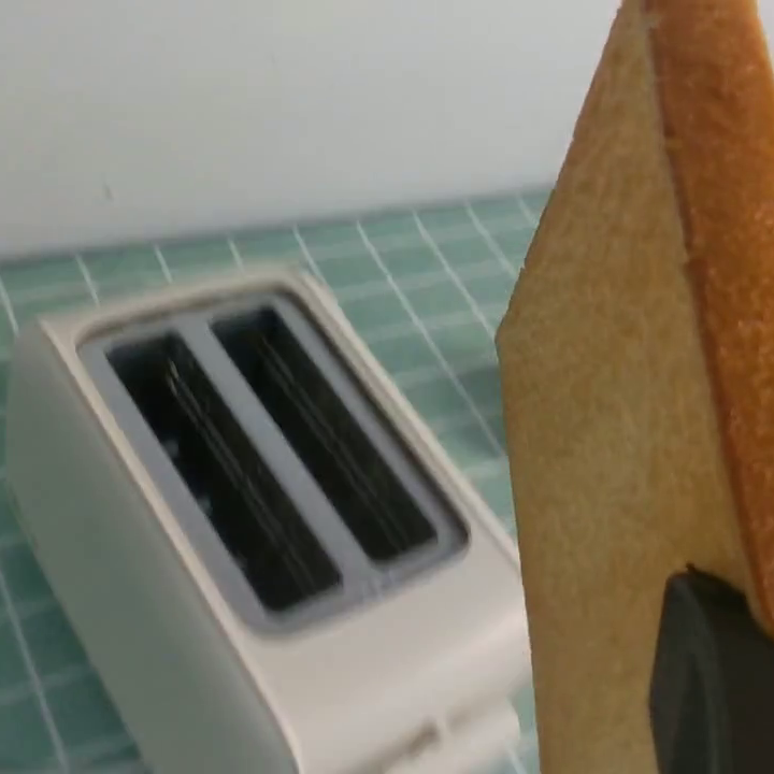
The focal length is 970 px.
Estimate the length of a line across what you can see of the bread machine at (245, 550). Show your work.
Physical size ≈ 17.9 cm
Opposite edges: (79, 638), (442, 448)
Size in pixels = sqrt((442 - 79)^2 + (638 - 448)^2) = 410 px
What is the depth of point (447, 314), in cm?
68.9
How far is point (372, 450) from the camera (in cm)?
38.3
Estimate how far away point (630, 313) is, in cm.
12.1
